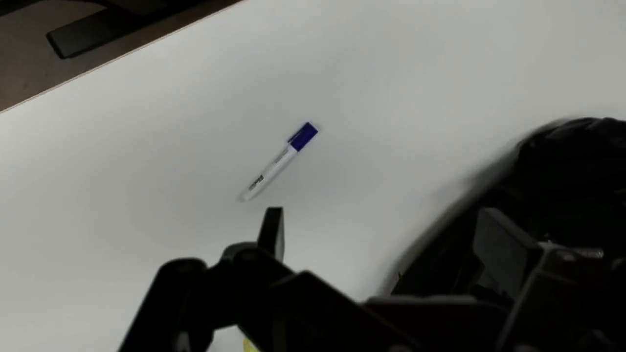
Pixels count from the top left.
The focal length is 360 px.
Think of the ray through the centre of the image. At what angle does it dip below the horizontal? 68°
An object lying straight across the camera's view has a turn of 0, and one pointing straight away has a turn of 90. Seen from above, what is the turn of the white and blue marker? 45°
